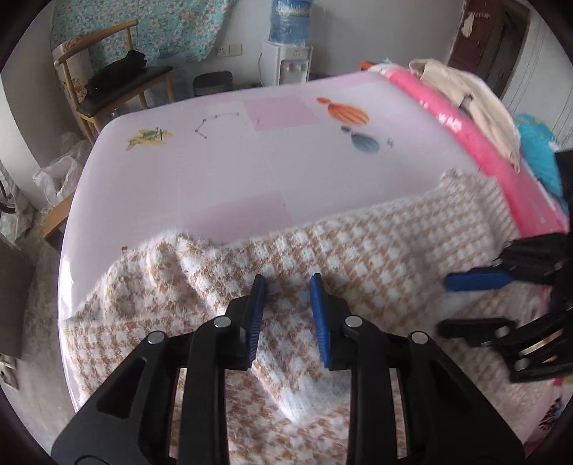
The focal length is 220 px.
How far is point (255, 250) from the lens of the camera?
0.130 meters

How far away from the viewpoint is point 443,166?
0.239 m

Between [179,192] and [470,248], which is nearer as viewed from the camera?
[470,248]

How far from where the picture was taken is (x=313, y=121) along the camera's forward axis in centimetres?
28.5

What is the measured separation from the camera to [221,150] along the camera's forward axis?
0.236 meters

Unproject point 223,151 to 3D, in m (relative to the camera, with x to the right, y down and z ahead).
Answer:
(-0.074, -0.088, 0.234)

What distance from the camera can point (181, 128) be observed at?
0.845 ft

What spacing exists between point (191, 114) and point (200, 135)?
0.216 feet

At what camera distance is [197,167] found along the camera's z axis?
21.7cm

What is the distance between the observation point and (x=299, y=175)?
0.714 ft

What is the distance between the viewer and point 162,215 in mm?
179

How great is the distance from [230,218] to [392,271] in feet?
0.435

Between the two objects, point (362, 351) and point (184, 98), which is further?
point (184, 98)

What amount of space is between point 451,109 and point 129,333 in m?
0.576

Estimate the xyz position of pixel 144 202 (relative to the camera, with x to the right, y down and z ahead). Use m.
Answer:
(-0.144, -0.026, 0.187)

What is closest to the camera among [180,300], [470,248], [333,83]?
[180,300]

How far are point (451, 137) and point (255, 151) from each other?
32.6 centimetres
